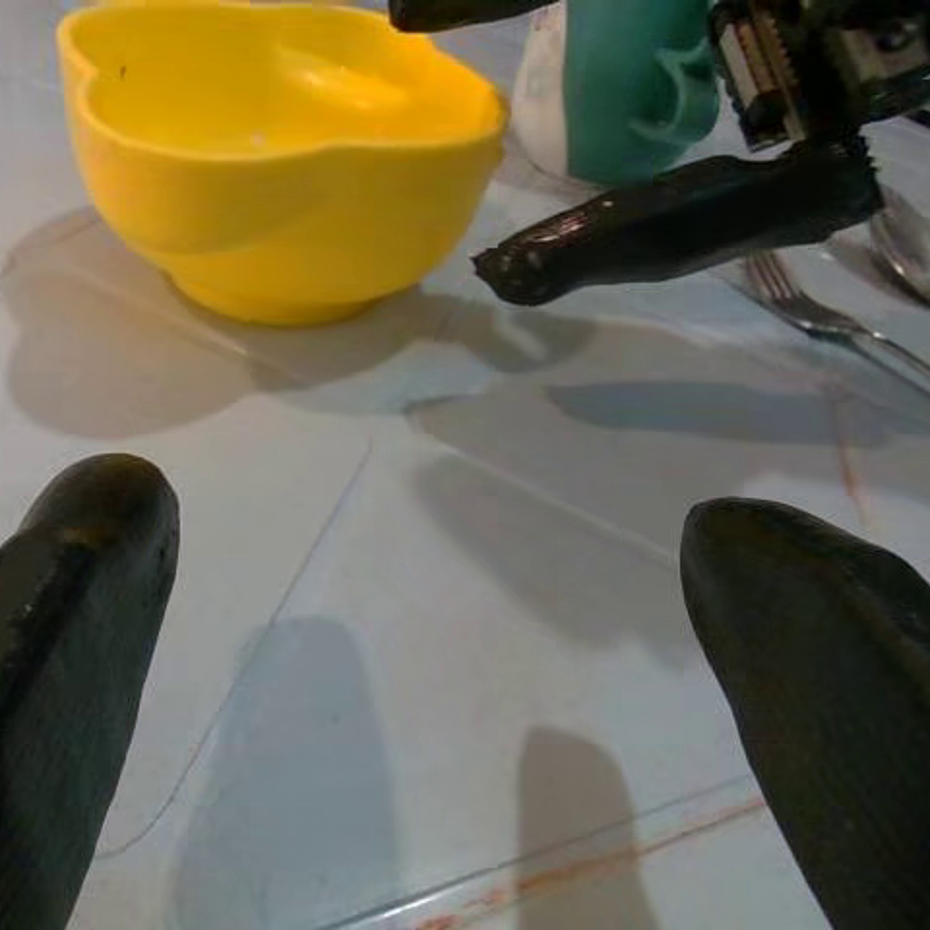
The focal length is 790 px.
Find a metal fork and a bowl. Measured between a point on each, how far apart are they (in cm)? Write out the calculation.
Metal fork: pixel (775, 285), depth ≈ 25.8 cm
Bowl: pixel (316, 101), depth ≈ 24.1 cm
Offset across the image ≈ 15.9 cm
Depth offset = 25.8 - 24.1 = 1.7 cm
Distance = √(offset across the image² + depth offset²) = √(15.9² + 1.7²) = 16.0 cm
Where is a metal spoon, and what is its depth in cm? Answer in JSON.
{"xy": [923, 260], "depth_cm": 28.6}
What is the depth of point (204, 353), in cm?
18.6
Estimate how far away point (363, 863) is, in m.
0.107
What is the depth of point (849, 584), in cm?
7.2
